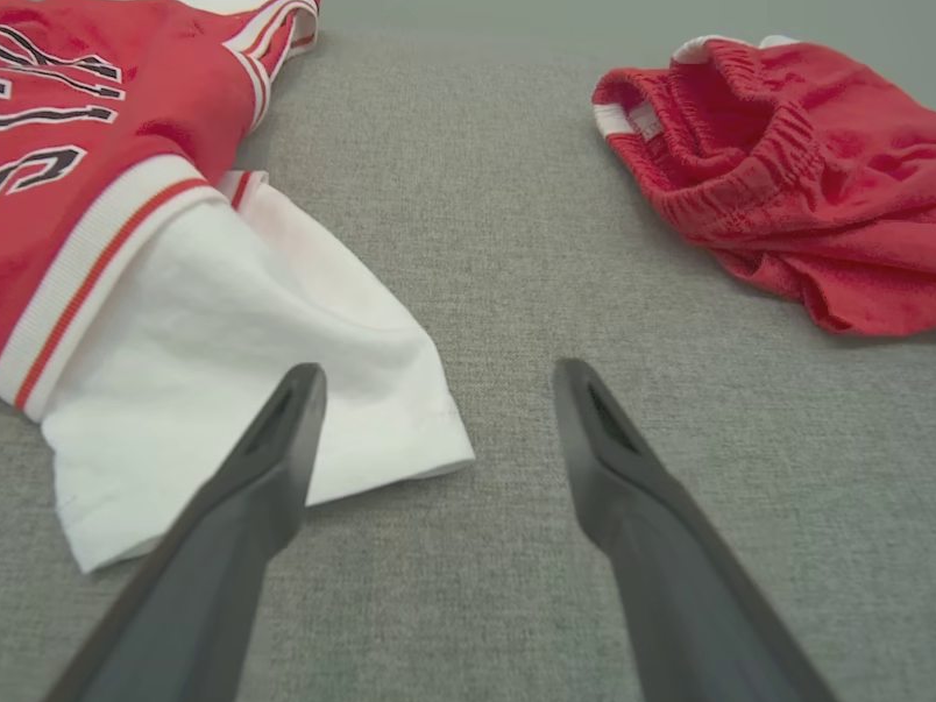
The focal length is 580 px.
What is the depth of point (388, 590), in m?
0.132
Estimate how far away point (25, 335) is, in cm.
14.3
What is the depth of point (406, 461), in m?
0.142
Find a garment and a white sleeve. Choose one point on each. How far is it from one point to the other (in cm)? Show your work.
Garment: pixel (844, 196), depth ≈ 18.9 cm
White sleeve: pixel (245, 297), depth ≈ 14.5 cm
Gap in the image plane ≈ 19.1 cm
Depth gap = 18.9 − 14.5 = 4.4 cm
Distance = √(gap in the image plane² + depth gap²) = √(19.1² + 4.4²) = 19.6 cm
